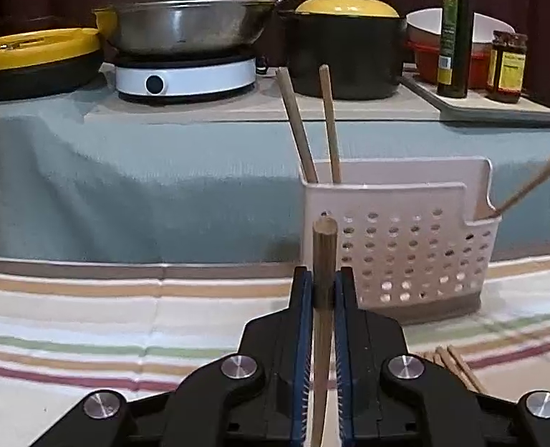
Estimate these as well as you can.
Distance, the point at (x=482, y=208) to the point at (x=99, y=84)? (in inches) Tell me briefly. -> Roughly 27.2 inches in a straight line.
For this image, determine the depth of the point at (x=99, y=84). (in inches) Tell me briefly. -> 29.7 inches or so.
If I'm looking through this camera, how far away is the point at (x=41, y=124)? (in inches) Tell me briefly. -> Maybe 22.6 inches.
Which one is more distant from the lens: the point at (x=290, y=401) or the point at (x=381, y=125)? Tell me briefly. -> Looks like the point at (x=381, y=125).
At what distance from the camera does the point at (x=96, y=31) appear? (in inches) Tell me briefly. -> That's 27.7 inches.
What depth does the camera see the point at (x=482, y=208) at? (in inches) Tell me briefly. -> Roughly 15.5 inches from the viewpoint.
